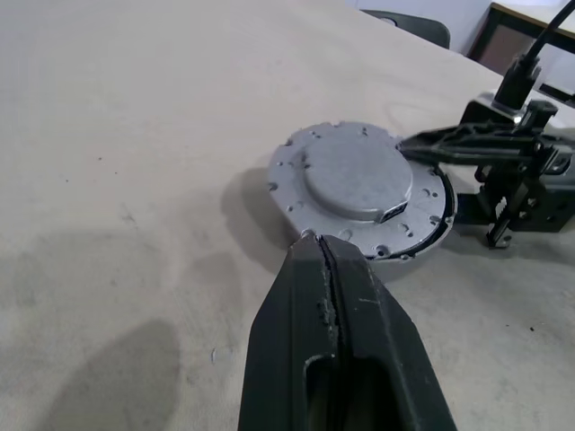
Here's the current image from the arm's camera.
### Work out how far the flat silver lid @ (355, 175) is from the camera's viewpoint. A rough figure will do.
About 18 centimetres

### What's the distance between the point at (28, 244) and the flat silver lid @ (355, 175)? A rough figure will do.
About 16 centimetres

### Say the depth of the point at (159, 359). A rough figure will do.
About 14 centimetres

